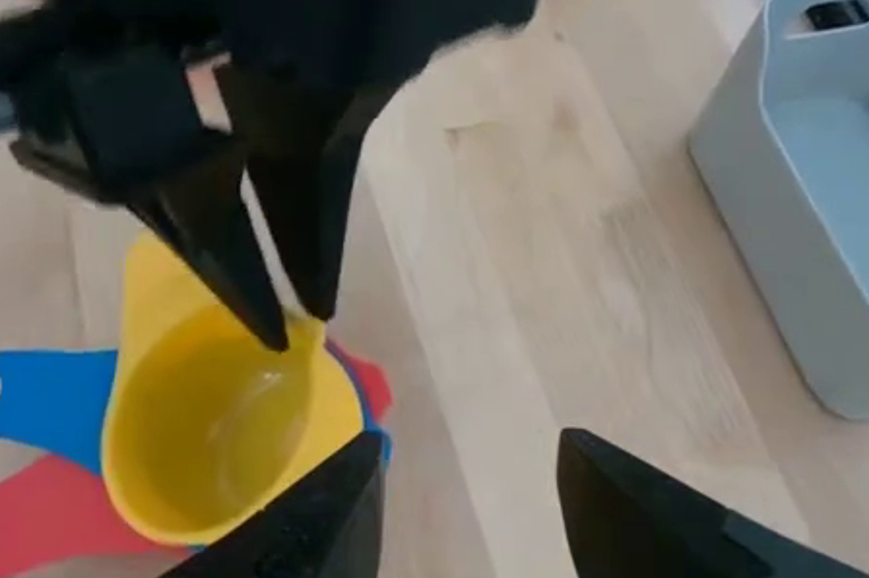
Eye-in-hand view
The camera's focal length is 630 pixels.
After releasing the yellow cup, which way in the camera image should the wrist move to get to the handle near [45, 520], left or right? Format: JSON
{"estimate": "left"}
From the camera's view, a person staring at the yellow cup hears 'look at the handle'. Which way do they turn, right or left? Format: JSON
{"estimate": "left"}
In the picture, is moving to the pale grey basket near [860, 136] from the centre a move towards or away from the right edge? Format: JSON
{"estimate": "towards"}
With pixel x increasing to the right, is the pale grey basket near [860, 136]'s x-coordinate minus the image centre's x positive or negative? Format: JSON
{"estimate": "positive"}
